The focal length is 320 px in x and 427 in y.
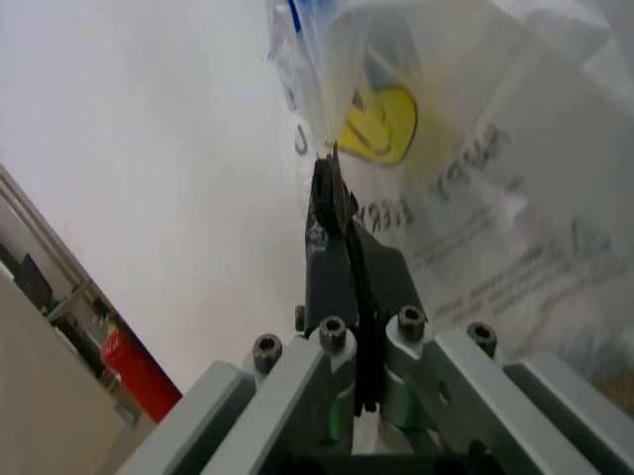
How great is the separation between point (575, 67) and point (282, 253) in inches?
16.96

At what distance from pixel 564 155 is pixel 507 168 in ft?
0.158

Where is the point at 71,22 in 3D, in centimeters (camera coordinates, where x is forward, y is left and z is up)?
(52.6, 39.1, 26.5)

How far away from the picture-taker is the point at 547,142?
0.920 ft

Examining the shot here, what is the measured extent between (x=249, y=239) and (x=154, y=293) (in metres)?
0.315

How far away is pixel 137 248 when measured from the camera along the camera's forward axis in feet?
2.312

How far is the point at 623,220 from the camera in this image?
0.257 m

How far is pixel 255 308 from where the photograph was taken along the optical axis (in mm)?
654

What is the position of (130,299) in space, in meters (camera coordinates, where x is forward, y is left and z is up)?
(0.792, 0.445, -0.114)

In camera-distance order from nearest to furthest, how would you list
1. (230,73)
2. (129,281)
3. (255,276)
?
(230,73)
(255,276)
(129,281)

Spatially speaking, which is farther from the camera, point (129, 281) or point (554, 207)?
point (129, 281)

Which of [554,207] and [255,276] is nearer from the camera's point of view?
[554,207]

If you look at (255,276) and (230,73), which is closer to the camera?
(230,73)

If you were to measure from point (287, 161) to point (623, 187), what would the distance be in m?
0.380

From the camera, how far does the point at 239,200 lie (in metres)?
0.559

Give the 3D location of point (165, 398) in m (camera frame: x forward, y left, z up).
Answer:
(0.916, 0.414, -0.344)

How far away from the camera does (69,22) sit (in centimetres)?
52.7

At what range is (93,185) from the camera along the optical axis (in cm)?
66.8

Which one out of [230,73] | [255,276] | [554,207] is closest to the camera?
[554,207]

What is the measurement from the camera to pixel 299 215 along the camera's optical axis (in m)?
0.529

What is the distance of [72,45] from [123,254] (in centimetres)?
33.2

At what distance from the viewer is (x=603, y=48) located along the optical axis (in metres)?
0.245

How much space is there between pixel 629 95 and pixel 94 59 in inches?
27.20
